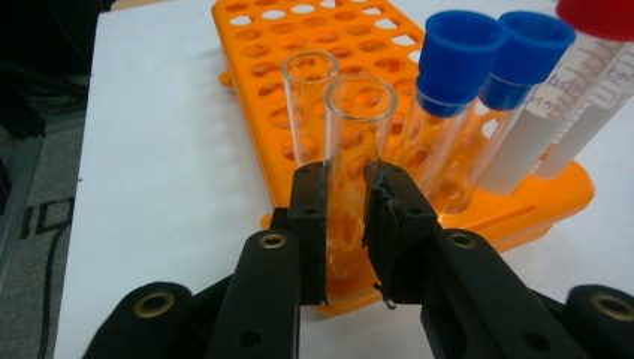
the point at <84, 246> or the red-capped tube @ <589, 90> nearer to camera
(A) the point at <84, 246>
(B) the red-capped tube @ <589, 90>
B
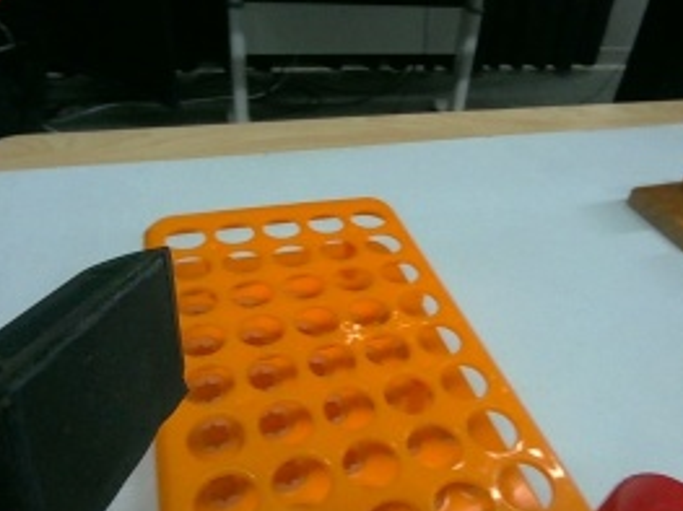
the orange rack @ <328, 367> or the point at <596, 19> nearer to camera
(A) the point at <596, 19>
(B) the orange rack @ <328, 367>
B
